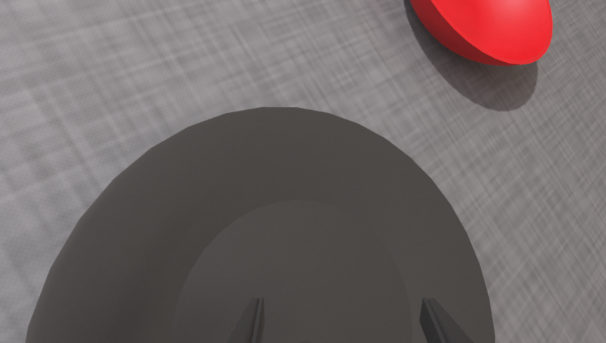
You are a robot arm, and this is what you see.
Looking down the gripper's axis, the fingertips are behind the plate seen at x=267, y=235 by 5.7 cm.
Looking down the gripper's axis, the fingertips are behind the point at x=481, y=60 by 15.8 cm.
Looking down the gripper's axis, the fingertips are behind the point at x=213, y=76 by 10.0 cm.
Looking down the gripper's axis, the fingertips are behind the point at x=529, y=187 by 15.1 cm.
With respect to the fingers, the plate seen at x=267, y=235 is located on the left.
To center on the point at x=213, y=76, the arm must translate left.
